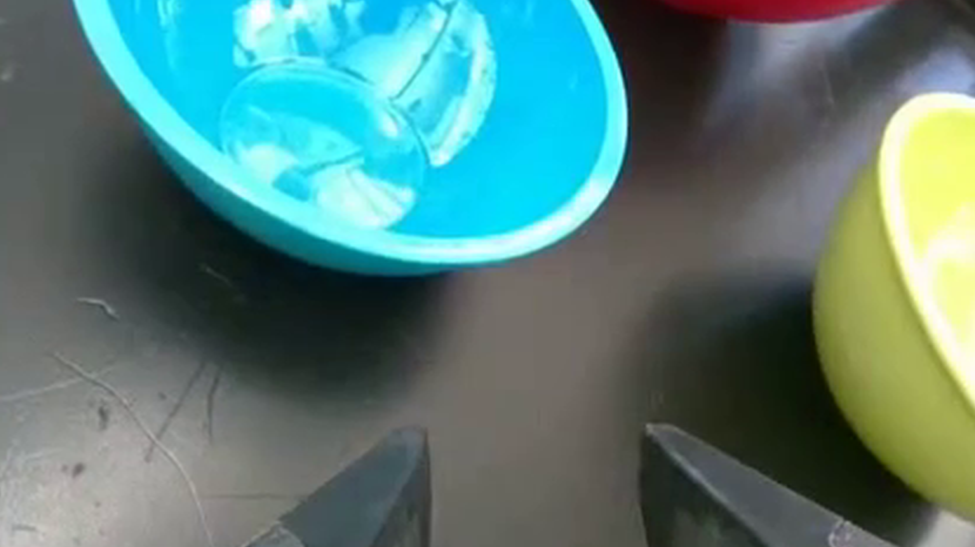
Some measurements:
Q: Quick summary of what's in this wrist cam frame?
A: An open gripper is over a dark, scratched surface with a blue bowl holding clear objects, a yellow-green bowl at the right and part of something red at the top.
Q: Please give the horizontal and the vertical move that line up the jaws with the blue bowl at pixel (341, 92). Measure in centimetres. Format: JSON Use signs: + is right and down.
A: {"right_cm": -5.4, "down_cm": -4.3}
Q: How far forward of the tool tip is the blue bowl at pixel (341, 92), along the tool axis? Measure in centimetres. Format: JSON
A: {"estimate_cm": 18.2}
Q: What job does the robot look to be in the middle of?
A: It's probably picking or sorting clear items into or out of bowls, though the jaws look empty right now.
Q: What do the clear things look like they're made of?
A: They look like clear plastic or glass.
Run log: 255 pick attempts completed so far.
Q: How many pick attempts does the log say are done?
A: 255 pick attempts
